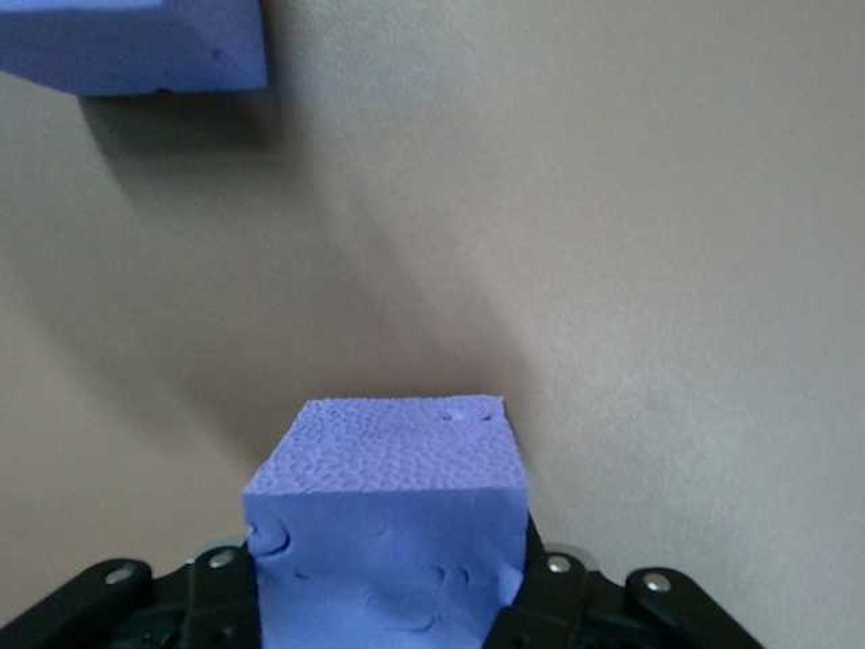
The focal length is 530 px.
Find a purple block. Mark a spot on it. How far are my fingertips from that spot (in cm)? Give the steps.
Where the fingertips would meet: at (403, 528), depth ≈ 16.4 cm
Purple block: at (385, 510), depth ≈ 10.7 cm
Ahead = object depth - fingertip depth = 10.7 - 16.4 = -5.7 cm
Right of the fingertips ≈ 0.0 cm
Down from the fingertips ≈ -2.5 cm
Distance = √(ahead² + right² + down²) = √((-5.7)² + 0.0² + (-2.5)²) = 6.2 cm
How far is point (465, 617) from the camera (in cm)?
11.2
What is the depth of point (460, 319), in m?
0.165
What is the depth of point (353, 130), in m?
0.155
